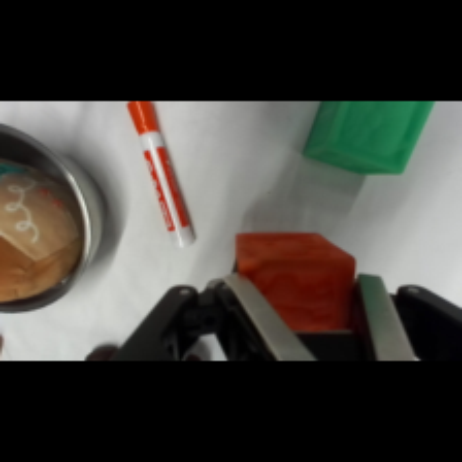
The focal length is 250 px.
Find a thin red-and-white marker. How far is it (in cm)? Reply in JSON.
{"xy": [161, 170], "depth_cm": 19.7}
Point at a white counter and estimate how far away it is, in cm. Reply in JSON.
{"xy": [238, 166], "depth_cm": 21.1}
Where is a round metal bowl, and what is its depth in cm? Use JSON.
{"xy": [87, 207], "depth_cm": 17.3}
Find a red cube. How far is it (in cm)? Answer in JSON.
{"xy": [298, 277], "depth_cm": 11.8}
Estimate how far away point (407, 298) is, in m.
0.106
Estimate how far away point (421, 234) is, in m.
0.224
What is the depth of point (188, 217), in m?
0.218
